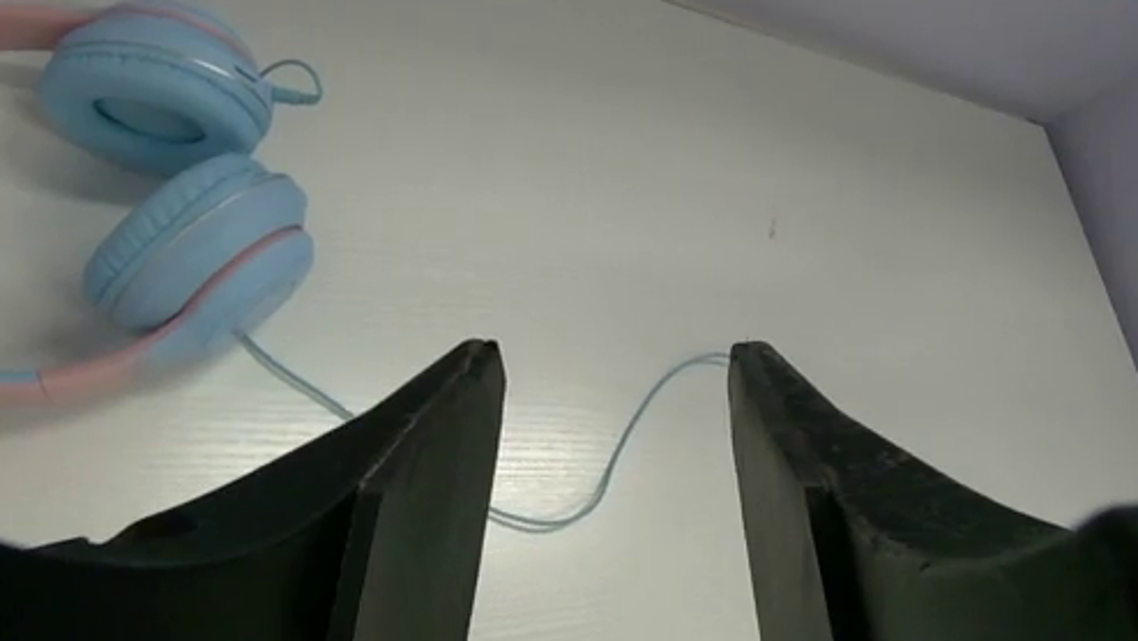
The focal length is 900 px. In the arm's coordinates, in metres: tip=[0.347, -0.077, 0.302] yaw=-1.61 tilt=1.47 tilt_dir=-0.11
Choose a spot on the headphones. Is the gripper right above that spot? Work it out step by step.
Headphones: pixel (150, 84)
Going straight down, the gripper lands at: (235, 627)
Gap right in the image ~ -0.089 m
Gap up in the image ~ 0.185 m
Image right, in the arm's axes = (cos(yaw), sin(yaw)) = (cos(-1.61), sin(-1.61)) = (-0.039, -0.999)
Image up, in the arm's axes = (-sin(yaw), cos(yaw)) = (0.999, -0.039)
Move = gap right * image right + gap up * image up = -0.089 * (-0.039, -0.999) + 0.185 * (0.999, -0.039) = (0.188, 0.082) m
Goal = tip + move = (0.347, -0.077) + (0.188, 0.082) = (0.535, 0.005) m
Distance to move = sqrt(0.188**2 + 0.082**2) = 0.205 m
Lined up (within 0.02 m)? 0.205 >= 0.02, so no
